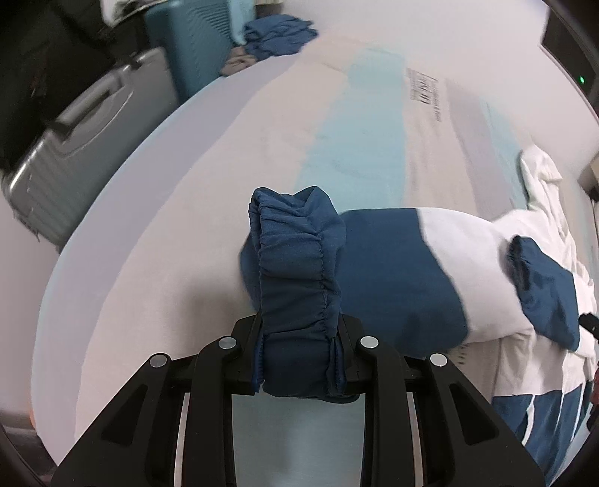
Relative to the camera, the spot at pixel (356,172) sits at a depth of 0.31 metres.
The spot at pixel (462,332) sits 0.18 metres from the camera.
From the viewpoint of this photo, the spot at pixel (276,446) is 0.15 metres away.
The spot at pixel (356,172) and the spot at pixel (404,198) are 0.08 metres apart.
